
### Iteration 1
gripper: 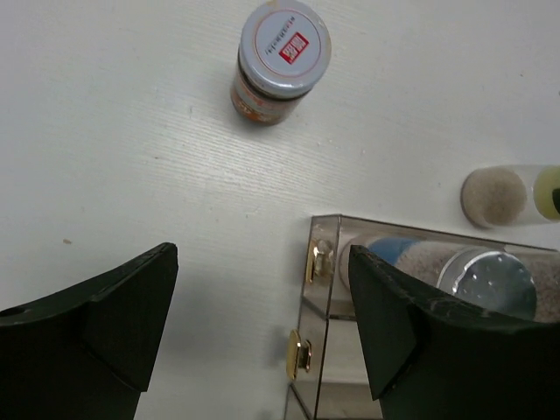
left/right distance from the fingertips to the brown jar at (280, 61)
9 mm to the right.


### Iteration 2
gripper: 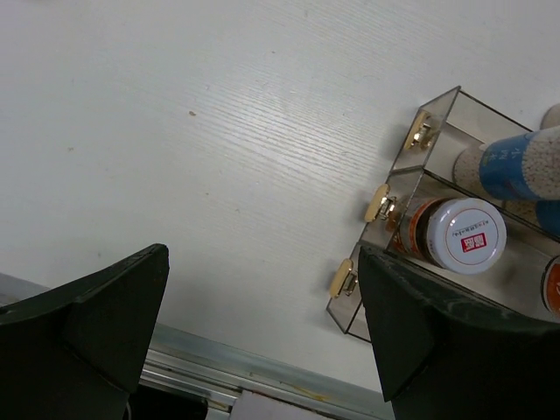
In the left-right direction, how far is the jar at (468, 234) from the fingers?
158 mm to the right.

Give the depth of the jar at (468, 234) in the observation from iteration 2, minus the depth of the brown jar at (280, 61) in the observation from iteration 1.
44 mm.

